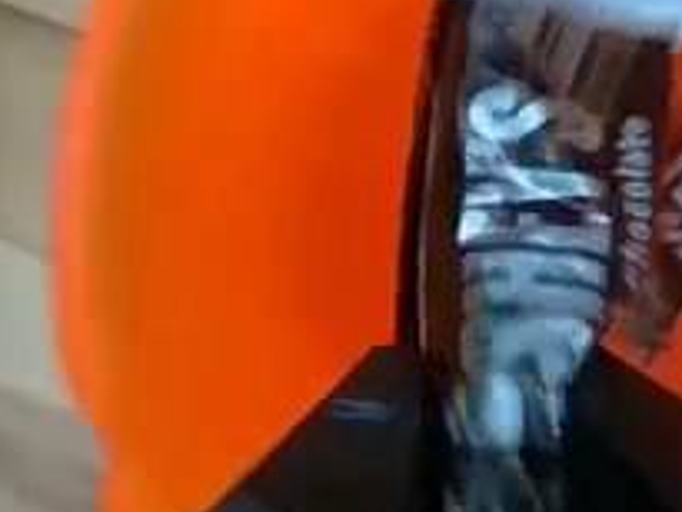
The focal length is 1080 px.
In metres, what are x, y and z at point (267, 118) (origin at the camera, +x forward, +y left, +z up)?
(0.178, 0.012, 0.023)

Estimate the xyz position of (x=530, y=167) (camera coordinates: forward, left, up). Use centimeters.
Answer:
(9.8, -1.7, 0.8)

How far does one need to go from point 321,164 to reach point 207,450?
0.075 metres

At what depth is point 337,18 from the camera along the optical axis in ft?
0.609

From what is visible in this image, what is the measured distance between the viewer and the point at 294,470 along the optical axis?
77 mm

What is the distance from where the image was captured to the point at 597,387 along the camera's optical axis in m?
0.093

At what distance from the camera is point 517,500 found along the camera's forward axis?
93 mm

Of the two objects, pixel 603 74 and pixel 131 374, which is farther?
pixel 131 374

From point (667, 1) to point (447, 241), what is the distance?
3.2 centimetres

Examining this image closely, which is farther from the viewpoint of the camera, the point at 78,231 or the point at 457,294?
the point at 78,231

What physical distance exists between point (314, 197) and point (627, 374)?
0.383 feet

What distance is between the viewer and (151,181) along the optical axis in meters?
0.141

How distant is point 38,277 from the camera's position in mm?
274

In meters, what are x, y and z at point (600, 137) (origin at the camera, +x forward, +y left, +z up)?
(0.099, -0.024, 0.011)

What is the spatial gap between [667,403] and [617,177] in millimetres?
22

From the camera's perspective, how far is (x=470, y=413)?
0.094 m

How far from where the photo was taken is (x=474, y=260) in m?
0.096

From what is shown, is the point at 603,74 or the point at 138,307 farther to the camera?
the point at 138,307

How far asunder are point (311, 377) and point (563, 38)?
0.105 m

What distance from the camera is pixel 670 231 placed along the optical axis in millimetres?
239

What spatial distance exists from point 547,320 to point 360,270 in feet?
0.444
